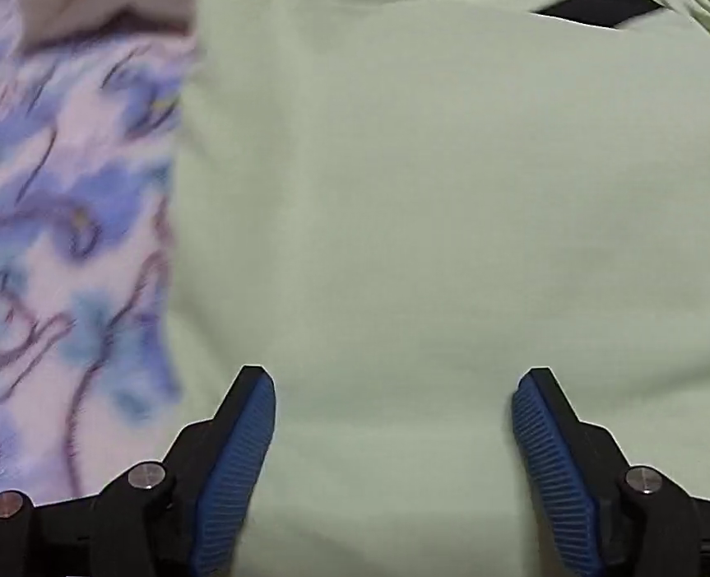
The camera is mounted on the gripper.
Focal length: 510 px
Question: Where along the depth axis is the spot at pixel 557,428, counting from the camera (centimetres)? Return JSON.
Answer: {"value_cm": 8.7}

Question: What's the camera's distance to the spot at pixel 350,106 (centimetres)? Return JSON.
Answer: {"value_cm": 15.5}

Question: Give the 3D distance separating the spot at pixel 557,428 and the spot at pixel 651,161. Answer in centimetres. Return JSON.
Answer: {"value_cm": 10.8}

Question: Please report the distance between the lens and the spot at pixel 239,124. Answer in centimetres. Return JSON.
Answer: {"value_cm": 15.2}

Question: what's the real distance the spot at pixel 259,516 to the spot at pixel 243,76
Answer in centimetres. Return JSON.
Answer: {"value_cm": 14.0}

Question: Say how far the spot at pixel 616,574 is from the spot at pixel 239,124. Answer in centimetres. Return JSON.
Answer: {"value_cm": 15.2}

